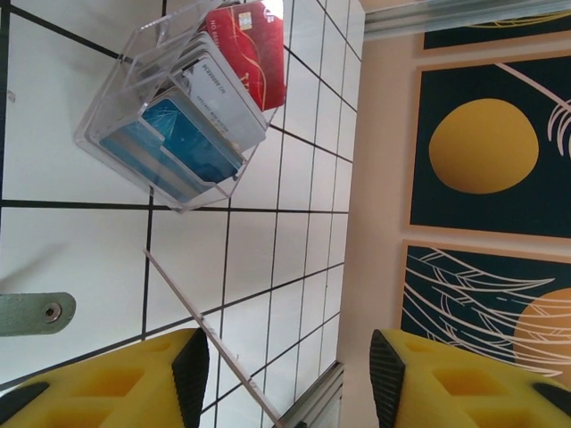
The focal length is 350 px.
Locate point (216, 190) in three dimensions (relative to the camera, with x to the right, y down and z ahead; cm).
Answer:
(-5.1, -1.9, 26.6)

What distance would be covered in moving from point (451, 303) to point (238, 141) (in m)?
0.582

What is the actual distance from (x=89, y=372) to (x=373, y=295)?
721 mm

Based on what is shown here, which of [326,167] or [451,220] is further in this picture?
[451,220]

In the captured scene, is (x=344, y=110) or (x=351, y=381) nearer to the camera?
(x=344, y=110)

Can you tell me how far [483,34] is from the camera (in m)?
0.655

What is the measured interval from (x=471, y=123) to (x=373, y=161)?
19.5cm

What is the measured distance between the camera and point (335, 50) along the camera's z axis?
22.40 inches

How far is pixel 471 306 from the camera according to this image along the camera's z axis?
2.168ft

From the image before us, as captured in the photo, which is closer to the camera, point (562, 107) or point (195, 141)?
point (195, 141)

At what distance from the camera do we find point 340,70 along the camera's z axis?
59.8cm

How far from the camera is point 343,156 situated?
0.650m

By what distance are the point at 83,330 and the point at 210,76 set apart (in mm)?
185

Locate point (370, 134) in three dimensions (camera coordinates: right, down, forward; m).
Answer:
(0.184, -0.173, 0.745)

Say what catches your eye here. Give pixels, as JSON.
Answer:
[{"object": "thin credit card", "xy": [192, 312]}]

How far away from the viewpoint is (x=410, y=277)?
2.322ft

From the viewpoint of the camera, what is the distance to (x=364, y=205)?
0.748 metres

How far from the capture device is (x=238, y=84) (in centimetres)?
24.8
